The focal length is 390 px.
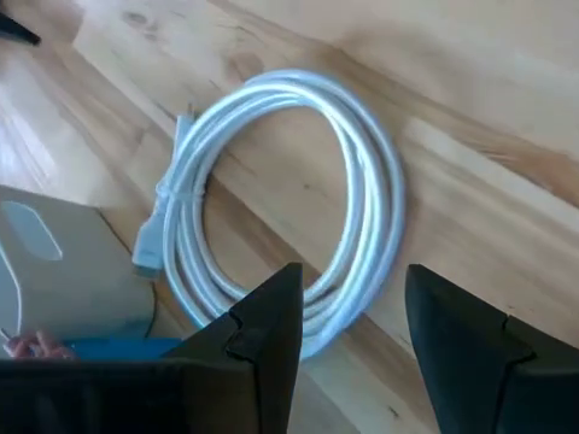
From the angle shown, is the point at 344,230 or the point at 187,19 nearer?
the point at 344,230

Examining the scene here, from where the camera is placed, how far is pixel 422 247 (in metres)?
0.17

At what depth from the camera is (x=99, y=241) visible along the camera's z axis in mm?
273

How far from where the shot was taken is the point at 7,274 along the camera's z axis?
1.032 ft

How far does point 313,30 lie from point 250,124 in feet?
0.21

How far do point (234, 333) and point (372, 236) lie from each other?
0.11 m

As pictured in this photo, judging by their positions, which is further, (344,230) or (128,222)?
(128,222)

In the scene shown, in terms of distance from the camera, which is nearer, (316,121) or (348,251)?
(348,251)

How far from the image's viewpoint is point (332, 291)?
185mm

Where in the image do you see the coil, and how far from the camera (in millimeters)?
[381,192], 167 millimeters

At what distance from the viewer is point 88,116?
0.34 m

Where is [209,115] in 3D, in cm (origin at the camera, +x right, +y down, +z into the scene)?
(-4.4, -5.6, 22.1)

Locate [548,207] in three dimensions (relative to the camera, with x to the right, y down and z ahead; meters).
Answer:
(0.099, -0.003, 0.141)

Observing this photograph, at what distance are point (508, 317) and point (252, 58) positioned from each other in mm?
212

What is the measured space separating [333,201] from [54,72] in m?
0.32

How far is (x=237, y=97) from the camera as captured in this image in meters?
0.21

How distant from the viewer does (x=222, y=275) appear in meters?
0.23

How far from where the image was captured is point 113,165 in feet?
1.01
